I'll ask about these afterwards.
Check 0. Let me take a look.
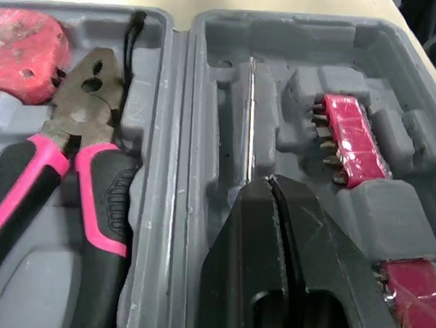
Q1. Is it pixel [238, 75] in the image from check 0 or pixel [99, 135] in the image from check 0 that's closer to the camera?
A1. pixel [99, 135] in the image from check 0

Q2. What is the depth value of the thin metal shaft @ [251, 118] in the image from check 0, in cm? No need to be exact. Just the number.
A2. 14

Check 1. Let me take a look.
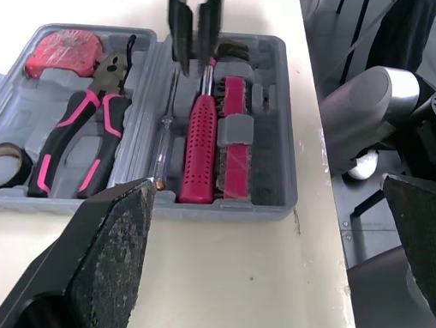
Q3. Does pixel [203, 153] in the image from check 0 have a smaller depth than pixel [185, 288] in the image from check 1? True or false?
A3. true

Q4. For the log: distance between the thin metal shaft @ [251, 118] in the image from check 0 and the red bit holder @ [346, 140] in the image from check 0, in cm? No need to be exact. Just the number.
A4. 4

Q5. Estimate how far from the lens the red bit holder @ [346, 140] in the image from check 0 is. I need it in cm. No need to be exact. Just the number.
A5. 13

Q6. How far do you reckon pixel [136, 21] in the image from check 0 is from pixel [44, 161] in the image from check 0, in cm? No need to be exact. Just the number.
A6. 7

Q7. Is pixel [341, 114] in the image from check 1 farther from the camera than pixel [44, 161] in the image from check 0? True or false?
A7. true

